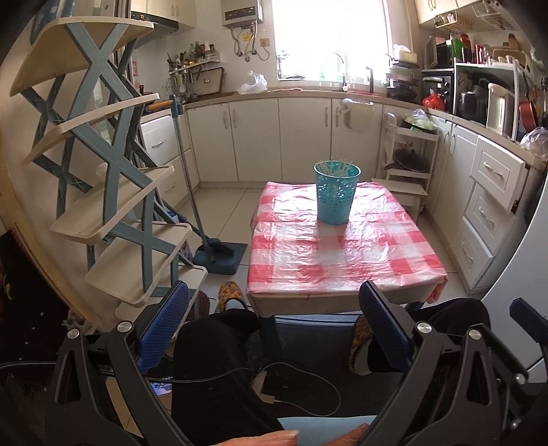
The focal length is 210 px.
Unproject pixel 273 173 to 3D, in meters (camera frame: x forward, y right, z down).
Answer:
(1.644, 0.003, -0.392)

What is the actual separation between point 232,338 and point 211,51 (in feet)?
7.187

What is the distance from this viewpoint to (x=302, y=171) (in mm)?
1587

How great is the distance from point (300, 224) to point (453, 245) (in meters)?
1.046

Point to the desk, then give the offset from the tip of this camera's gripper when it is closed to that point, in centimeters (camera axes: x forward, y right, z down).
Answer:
[343, 271], offset (32.7, 16.1, 7.6)

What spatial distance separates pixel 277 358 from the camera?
660 millimetres

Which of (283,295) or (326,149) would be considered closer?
(283,295)

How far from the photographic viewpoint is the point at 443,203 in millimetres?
1022

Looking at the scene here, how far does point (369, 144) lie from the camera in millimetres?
1340

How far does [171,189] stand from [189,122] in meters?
0.570

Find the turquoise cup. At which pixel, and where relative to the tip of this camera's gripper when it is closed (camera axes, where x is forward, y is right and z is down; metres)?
[336,194], offset (0.411, 0.171, -0.112)

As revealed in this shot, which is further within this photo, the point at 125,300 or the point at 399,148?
the point at 399,148

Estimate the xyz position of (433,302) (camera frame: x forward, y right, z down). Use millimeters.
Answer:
(460, 477, 235)

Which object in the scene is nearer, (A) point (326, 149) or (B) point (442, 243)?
(B) point (442, 243)

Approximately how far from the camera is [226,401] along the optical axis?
0.791ft

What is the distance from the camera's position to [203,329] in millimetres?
382

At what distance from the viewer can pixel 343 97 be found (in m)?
1.187

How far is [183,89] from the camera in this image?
1.615m

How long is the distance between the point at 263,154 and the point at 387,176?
91.6 centimetres
